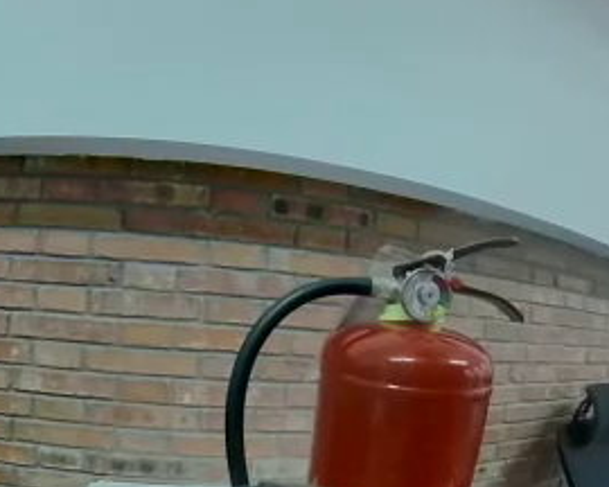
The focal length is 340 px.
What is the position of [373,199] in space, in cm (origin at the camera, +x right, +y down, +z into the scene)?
(16.1, -10.5, 81.8)

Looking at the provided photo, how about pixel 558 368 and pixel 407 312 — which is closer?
pixel 407 312

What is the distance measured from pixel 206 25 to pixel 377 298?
62.4 centimetres

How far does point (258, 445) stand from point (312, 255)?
43.8 cm

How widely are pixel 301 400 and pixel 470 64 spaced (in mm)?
888

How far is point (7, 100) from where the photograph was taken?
479 millimetres

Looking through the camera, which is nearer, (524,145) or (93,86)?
(93,86)

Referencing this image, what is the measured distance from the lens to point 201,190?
27.70 inches

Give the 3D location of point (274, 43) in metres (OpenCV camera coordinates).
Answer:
(-0.049, -0.388, 0.638)

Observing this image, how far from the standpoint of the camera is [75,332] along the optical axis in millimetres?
580

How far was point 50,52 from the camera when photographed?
1.680 ft

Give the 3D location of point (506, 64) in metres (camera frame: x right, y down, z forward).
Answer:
(0.532, -0.487, 0.837)

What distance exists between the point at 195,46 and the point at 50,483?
95.9 centimetres

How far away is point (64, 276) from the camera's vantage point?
59.3 centimetres

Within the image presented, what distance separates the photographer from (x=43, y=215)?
599mm

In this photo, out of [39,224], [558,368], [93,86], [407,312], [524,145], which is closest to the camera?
[407,312]

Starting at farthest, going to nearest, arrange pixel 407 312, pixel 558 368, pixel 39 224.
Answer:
pixel 558 368 → pixel 39 224 → pixel 407 312

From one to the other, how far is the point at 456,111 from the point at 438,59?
0.130 meters

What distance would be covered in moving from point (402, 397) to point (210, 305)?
0.546 meters

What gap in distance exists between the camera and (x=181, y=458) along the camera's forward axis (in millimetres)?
596

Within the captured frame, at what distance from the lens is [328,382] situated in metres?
0.226

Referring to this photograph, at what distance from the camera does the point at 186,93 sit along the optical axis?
0.575 metres

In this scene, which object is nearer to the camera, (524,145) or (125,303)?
(125,303)
